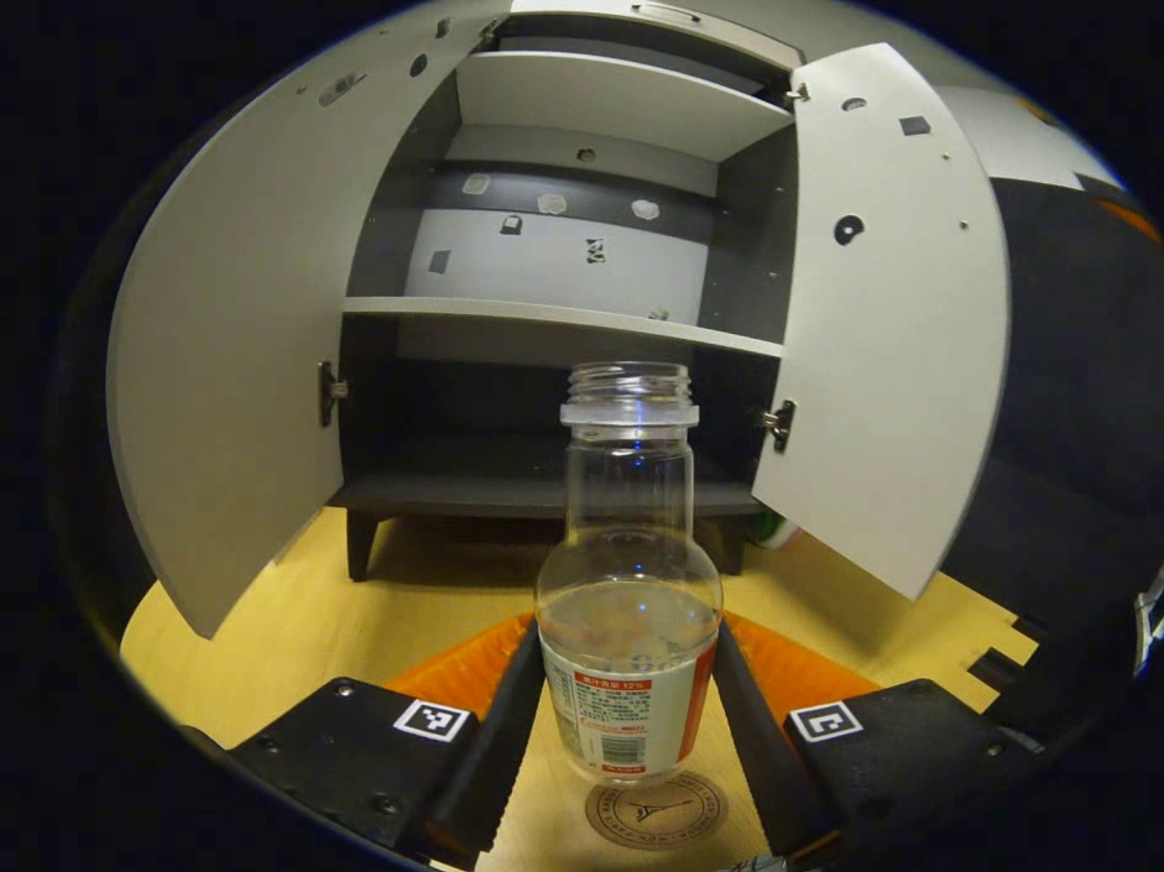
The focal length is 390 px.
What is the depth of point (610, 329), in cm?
33.7
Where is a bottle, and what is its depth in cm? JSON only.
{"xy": [629, 578], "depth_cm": 10.5}
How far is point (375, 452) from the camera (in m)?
0.418
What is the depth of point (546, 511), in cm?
36.6
